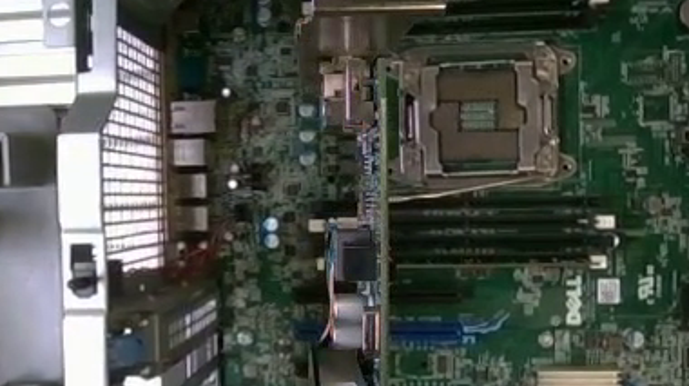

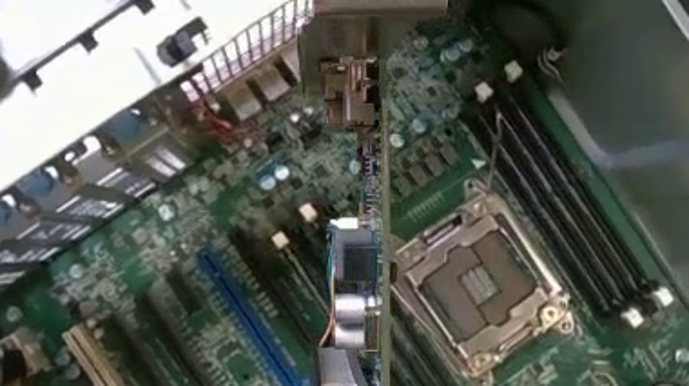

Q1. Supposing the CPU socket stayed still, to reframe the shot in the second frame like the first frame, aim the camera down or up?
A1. down

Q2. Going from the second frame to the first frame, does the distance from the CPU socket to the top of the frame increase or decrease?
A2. decrease

